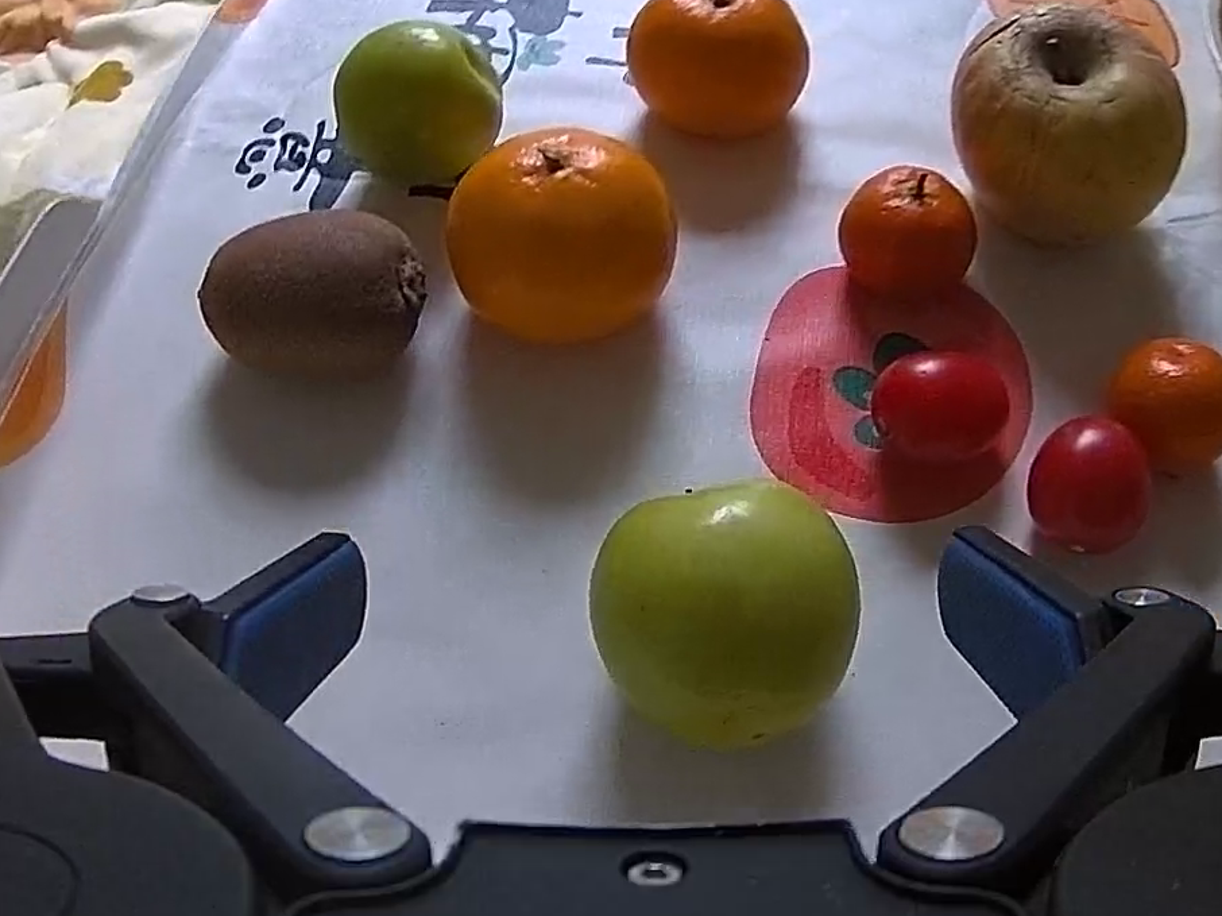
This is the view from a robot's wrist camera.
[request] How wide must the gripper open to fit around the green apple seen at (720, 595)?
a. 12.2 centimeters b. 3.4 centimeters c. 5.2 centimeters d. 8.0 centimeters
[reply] c
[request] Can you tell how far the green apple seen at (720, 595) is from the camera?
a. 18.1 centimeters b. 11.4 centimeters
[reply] a
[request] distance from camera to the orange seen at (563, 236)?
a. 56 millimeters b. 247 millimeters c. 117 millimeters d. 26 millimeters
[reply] b
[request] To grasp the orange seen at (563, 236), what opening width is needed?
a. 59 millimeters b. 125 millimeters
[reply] a
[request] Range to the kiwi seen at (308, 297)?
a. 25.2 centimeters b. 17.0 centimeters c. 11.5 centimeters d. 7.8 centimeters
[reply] a
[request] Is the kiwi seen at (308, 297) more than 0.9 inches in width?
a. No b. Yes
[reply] b
